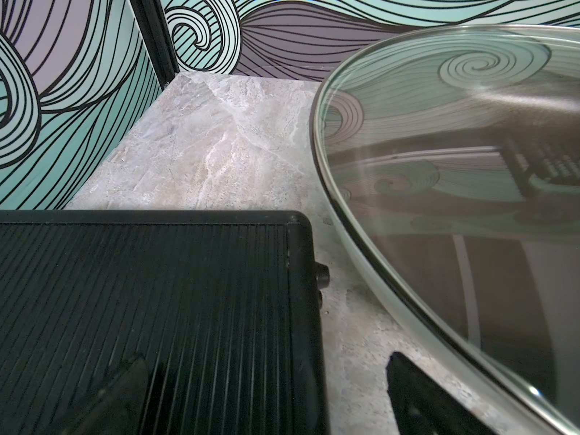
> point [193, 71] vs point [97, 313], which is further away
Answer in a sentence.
Comparing point [193, 71] with point [97, 313], the object at greater depth is point [193, 71].
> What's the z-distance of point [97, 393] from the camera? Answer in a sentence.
From the lens, point [97, 393] is about 6.6 cm away.
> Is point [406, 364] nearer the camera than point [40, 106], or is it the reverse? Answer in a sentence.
In this photo, of point [406, 364] and point [40, 106], the one closer to the camera is point [406, 364].
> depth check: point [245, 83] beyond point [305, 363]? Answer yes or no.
Yes
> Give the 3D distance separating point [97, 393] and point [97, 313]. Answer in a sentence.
Between point [97, 393] and point [97, 313], the distance is 6.1 cm.
